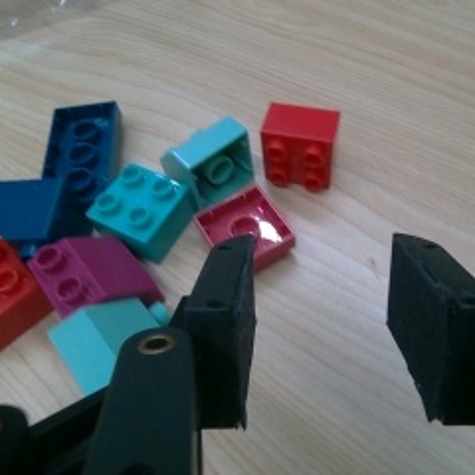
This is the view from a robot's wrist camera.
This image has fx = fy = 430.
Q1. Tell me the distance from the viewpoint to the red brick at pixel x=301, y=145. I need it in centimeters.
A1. 18.1 centimeters

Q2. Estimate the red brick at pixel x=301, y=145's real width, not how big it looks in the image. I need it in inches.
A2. 1.2 inches

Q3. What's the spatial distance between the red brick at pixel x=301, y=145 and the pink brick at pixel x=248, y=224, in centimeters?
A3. 4.0 centimeters

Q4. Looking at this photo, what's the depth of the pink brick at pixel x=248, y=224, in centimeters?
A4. 18.3 centimeters

